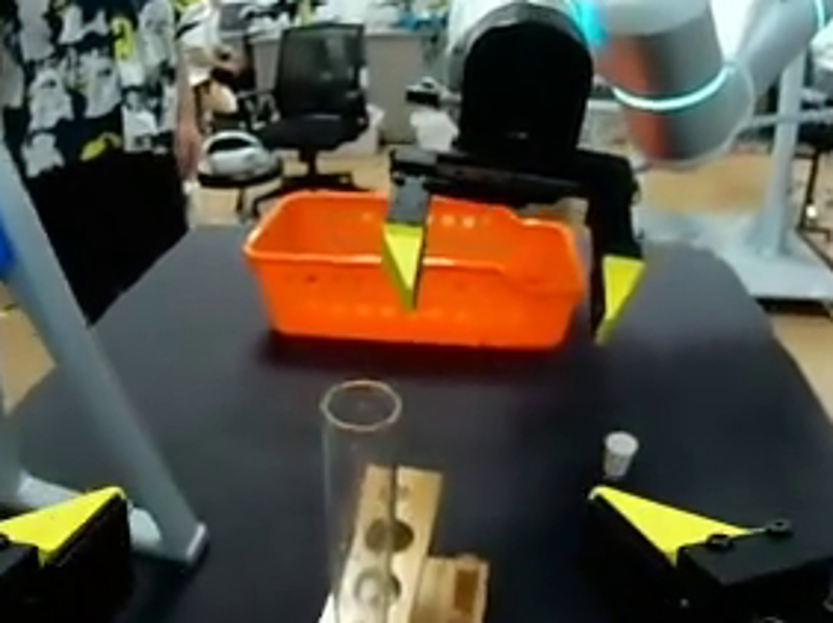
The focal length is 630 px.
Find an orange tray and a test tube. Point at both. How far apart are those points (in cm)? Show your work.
Orange tray: at (503, 281), depth ≈ 50.1 cm
Test tube: at (358, 408), depth ≈ 16.3 cm
Difference across the image ≈ 12.4 cm
Depth difference = 50.1 - 16.3 = 33.8 cm
Distance = sqrt(difference across the image^2 + depth difference^2) = sqrt(12.4^2 + 33.8^2) = 36.0 cm
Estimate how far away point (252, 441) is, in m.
0.450
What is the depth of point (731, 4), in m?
0.452
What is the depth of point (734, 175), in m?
3.412
